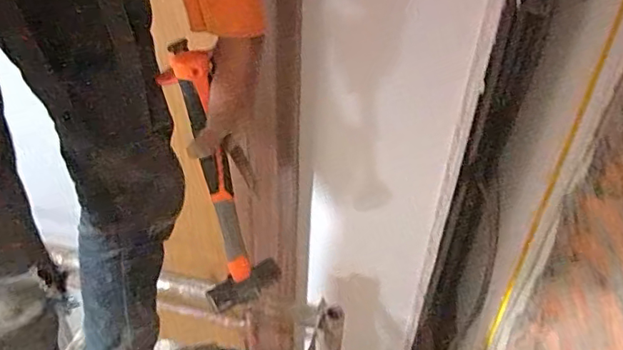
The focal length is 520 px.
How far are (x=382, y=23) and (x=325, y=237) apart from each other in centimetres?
50.7

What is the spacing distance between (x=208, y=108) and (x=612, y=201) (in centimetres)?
54.9

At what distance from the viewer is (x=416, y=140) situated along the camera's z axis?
3.265 ft

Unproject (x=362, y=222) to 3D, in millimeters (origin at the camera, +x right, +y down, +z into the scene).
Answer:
(113, 105, 1142)

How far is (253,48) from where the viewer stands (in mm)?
528

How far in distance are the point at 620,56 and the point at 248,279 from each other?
55.0cm

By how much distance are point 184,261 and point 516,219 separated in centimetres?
80.8

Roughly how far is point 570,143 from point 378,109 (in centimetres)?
34.5

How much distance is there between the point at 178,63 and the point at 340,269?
2.668 ft

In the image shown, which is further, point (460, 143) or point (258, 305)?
point (258, 305)

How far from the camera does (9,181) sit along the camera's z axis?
1.580ft

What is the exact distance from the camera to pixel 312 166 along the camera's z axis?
3.526ft

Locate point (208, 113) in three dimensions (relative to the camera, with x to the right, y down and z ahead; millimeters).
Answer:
(-108, -65, 547)

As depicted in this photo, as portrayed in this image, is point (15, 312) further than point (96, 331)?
No

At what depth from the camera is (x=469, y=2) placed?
32.45 inches

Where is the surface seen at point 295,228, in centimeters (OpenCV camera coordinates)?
(-3.8, 12.7, 121.7)

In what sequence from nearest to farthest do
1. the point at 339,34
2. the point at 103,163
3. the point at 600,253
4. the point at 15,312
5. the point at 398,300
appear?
the point at 15,312, the point at 103,163, the point at 600,253, the point at 339,34, the point at 398,300

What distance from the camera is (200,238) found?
130.8 cm

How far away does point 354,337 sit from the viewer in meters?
1.373

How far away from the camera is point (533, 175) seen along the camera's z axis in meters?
1.007

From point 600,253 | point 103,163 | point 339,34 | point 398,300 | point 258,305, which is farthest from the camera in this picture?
point 398,300

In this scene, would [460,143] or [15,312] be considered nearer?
[15,312]

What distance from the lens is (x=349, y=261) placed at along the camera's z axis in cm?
121.4
